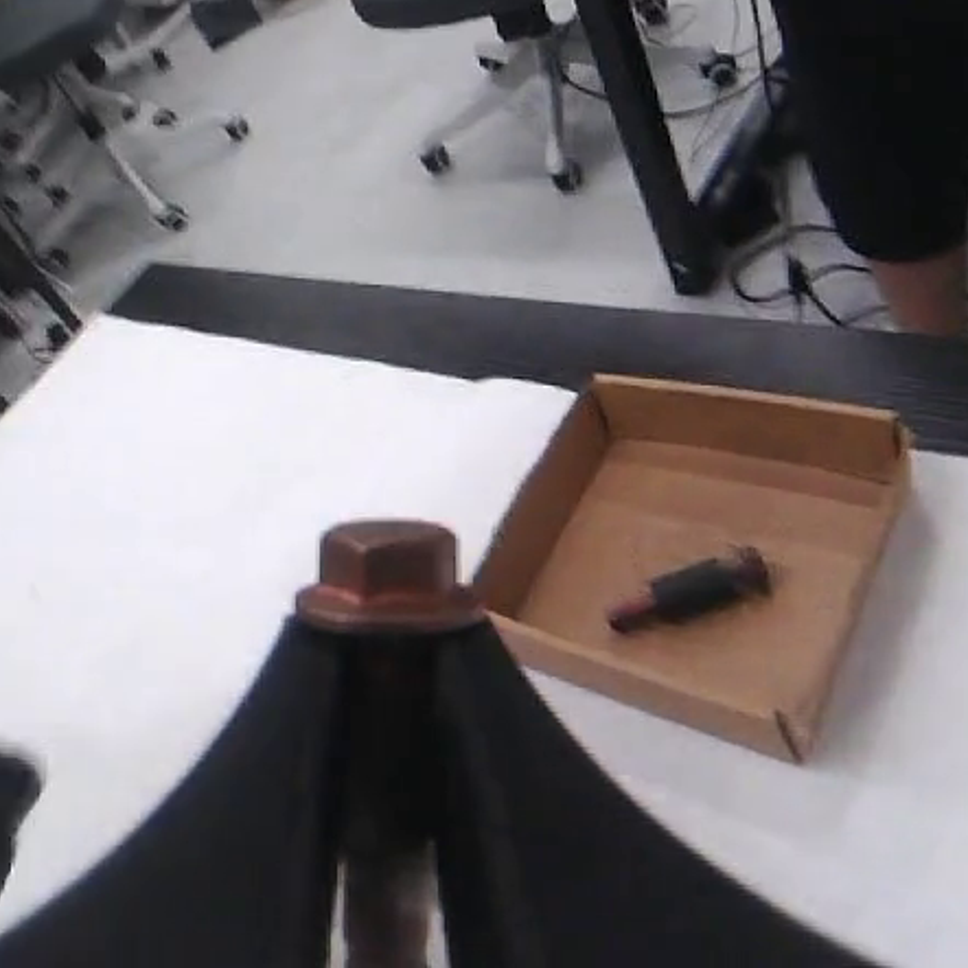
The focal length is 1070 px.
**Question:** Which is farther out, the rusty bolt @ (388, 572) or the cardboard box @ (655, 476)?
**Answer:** the cardboard box

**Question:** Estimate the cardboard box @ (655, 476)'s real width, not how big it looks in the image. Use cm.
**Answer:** about 16 centimeters

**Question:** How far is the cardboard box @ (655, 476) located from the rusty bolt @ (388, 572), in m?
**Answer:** about 0.47 meters

